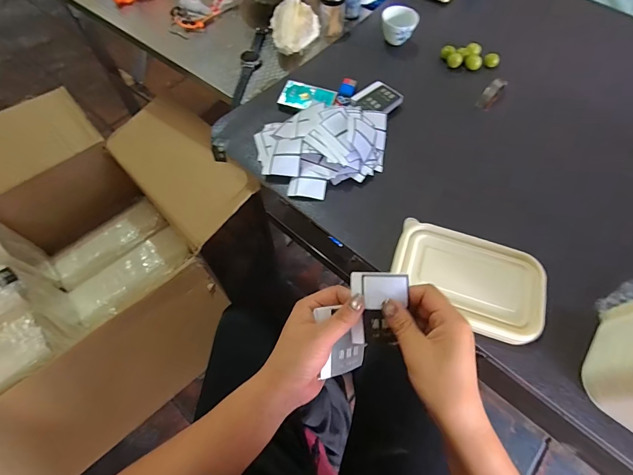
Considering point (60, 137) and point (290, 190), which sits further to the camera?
point (60, 137)

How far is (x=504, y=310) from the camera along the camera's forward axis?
417mm

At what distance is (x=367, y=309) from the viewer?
32.1cm

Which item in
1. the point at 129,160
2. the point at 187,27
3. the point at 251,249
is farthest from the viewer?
the point at 251,249

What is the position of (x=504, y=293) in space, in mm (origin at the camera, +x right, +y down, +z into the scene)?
(233, 70, 428)

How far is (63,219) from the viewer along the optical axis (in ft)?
2.781

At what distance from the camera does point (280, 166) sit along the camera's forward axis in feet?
1.617

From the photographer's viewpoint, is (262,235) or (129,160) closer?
(129,160)

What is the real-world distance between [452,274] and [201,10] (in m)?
0.631

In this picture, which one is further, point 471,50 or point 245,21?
point 245,21

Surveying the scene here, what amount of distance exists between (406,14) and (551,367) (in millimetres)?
567

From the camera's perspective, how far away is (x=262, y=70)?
1.999ft

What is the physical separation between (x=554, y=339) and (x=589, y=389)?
2.35 inches

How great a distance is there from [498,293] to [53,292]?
0.964 m

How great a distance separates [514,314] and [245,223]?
2.557ft

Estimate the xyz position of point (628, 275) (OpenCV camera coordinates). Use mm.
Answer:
(397, 48, 439)

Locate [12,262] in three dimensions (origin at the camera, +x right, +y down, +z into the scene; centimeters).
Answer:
(-62.9, 5.2, 71.5)

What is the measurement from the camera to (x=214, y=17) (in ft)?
2.131

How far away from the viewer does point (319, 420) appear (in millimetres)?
698

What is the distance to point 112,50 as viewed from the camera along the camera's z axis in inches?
34.96

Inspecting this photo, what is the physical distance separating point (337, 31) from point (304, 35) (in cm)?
7.7

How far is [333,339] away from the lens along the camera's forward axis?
31.1 centimetres

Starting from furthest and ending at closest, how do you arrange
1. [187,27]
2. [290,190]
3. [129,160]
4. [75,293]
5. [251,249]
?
[251,249]
[75,293]
[129,160]
[187,27]
[290,190]
